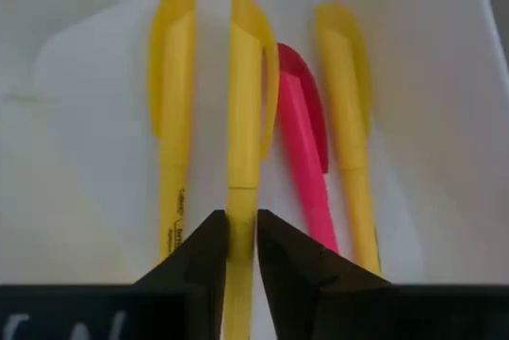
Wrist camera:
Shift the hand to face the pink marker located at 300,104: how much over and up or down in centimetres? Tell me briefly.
2.1 cm to the right and 4.1 cm up.
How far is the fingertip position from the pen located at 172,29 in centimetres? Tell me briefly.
Around 7.3 cm to the pen located at 172,29.
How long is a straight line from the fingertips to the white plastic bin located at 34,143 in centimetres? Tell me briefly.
About 8.5 cm from the white plastic bin.
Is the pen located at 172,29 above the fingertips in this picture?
Yes.
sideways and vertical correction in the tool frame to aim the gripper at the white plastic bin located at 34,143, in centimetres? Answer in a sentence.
You'd move 7.9 cm to the left and 2.6 cm up.
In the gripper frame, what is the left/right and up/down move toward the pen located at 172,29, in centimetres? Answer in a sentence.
Aligning the claw with the pen located at 172,29 in the tool frame takes 2.5 cm to the left and 6.6 cm up.
